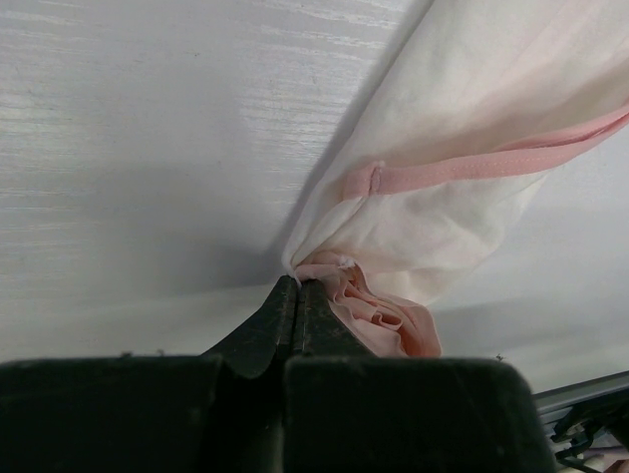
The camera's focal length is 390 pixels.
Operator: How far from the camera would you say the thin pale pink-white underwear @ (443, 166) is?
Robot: Depth: 125 millimeters.
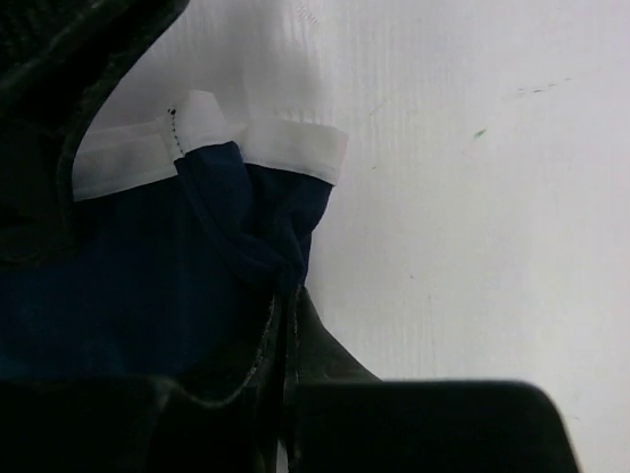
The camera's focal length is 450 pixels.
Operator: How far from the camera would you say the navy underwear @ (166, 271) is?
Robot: Depth: 163 millimeters.
